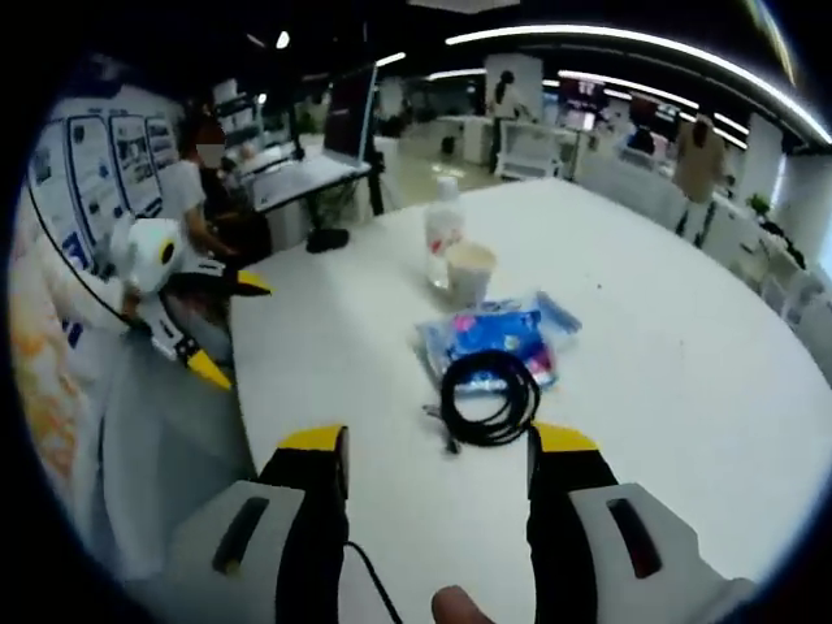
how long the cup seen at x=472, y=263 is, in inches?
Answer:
About 3.7 in, I think.
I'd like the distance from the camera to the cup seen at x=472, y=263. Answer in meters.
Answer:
Maybe 0.390 m.
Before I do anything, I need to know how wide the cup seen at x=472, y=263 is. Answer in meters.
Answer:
About 0.058 m across.
